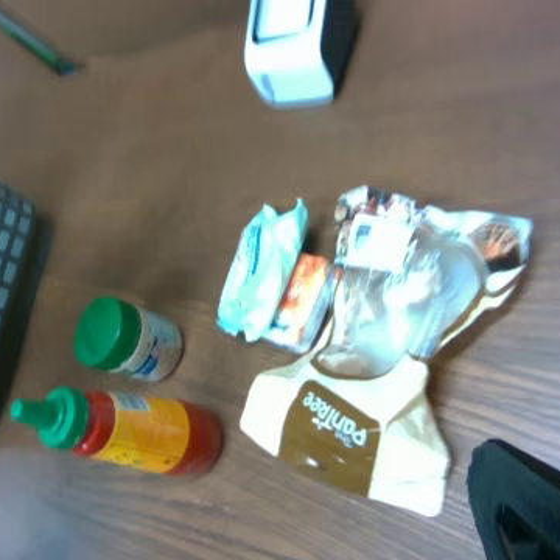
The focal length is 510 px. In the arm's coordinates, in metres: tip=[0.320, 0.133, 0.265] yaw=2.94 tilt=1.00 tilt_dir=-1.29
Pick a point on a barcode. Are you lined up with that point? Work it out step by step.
Barcode: at (129, 402)
Going straight down, the gripper lands at: (503, 488)
Offset right in the picture ≈ -0.221 m
Offset up in the picture ≈ 0.058 m
Picture right, in the arm's axes = (cos(yaw), sin(yaw)) = (cos(2.94), sin(2.94)) = (-0.980, 0.200)
Picture up, in the arm's axes = (-sin(yaw), cos(yaw)) = (-0.200, -0.980)
Move = offset right · picture right + offset up · picture up = -0.221 · (-0.980, 0.200) + 0.058 · (-0.200, -0.980) = (0.205, -0.101) m
New position = tip + move = (0.320, 0.133) + (0.205, -0.101) = (0.525, 0.032) m
Length of the move = √(0.205² + (-0.101)²) = 0.229 m
Lined up (within 0.02 m)? 0.229 ≥ 0.02, so no
